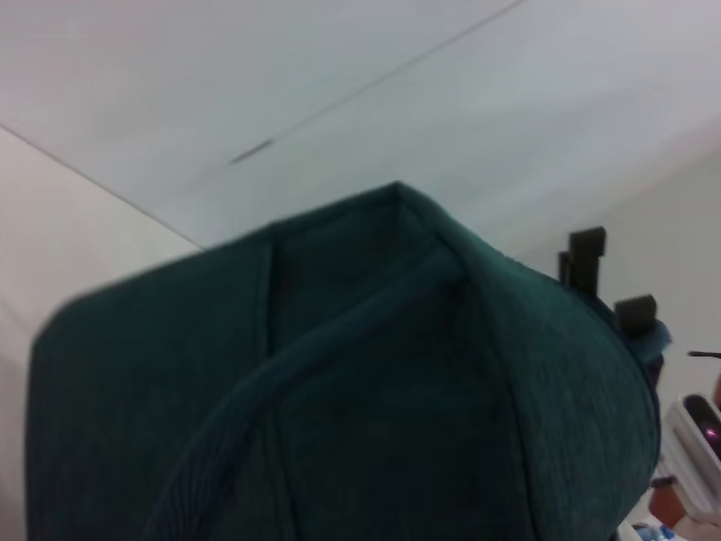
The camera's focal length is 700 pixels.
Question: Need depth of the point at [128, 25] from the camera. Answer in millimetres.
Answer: 455 mm.

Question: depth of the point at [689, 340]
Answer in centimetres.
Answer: 156.1 cm.

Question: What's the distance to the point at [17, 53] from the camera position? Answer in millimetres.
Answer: 435 mm.

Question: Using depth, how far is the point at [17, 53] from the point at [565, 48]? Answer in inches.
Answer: 21.7 in.

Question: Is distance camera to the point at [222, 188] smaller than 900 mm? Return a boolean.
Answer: True

